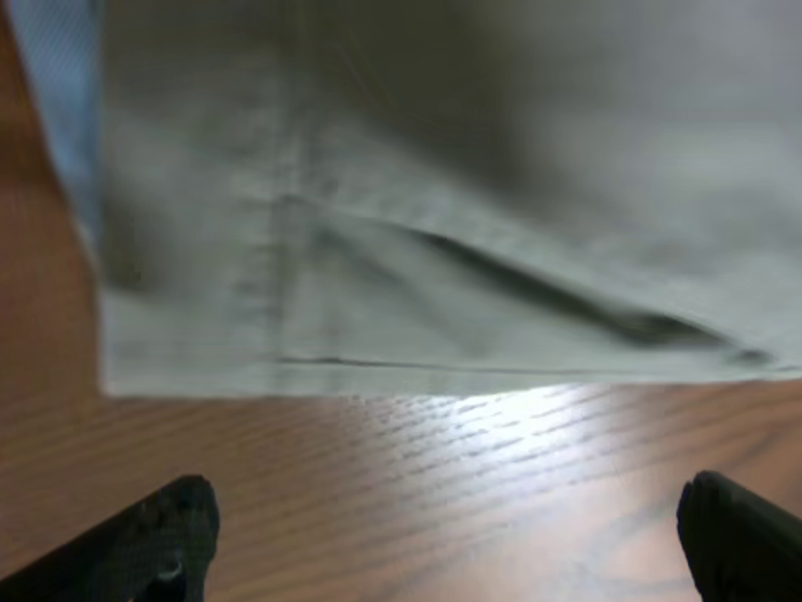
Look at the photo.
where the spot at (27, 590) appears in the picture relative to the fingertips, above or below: below
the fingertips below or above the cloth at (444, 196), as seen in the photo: below
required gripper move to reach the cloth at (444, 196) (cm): left 0.1, up 3.6, forward 6.6
